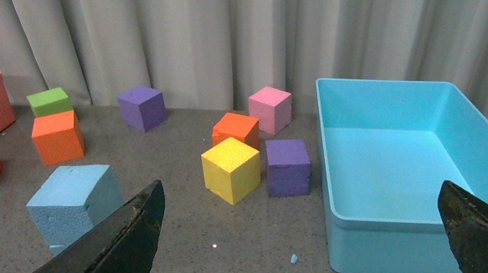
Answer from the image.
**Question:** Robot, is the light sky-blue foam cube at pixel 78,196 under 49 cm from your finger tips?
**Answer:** Yes.

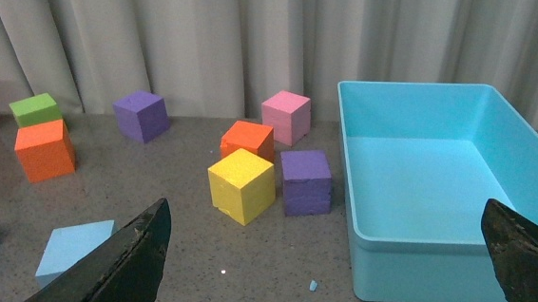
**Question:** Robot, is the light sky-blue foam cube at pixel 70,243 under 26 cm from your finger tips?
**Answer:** No.

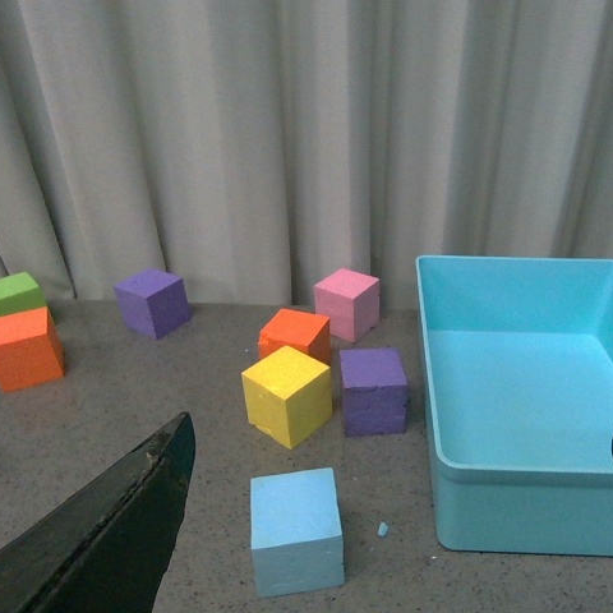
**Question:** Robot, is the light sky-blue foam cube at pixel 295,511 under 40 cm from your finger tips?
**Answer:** Yes.

